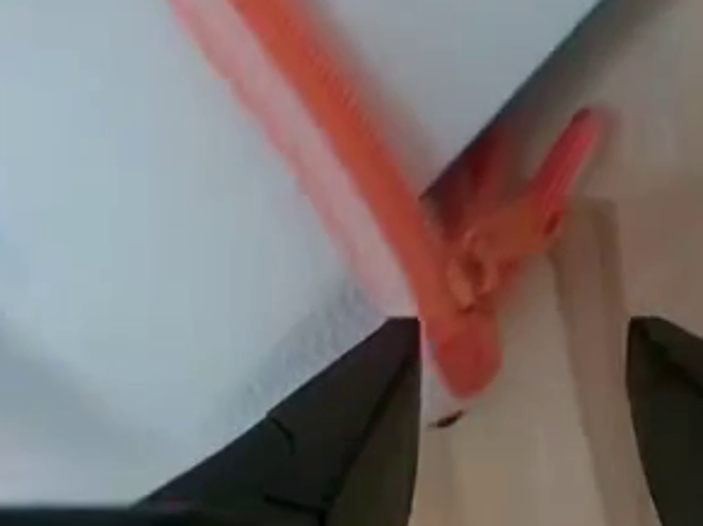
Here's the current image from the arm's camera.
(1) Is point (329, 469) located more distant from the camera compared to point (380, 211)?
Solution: No
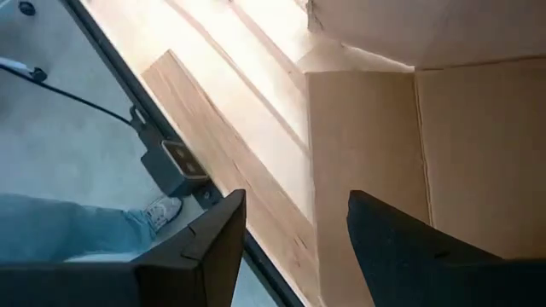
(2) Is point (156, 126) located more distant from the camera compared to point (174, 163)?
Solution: Yes
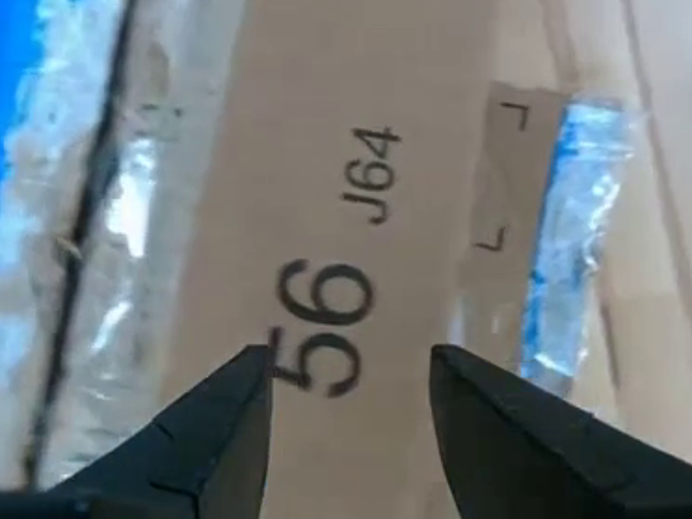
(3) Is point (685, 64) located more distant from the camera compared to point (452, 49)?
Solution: Yes
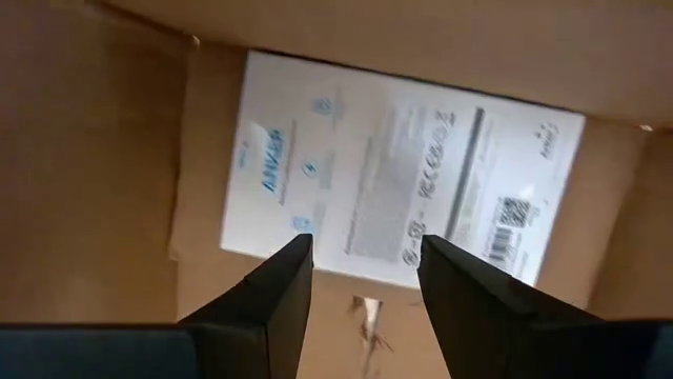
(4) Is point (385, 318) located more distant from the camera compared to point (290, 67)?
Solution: Yes
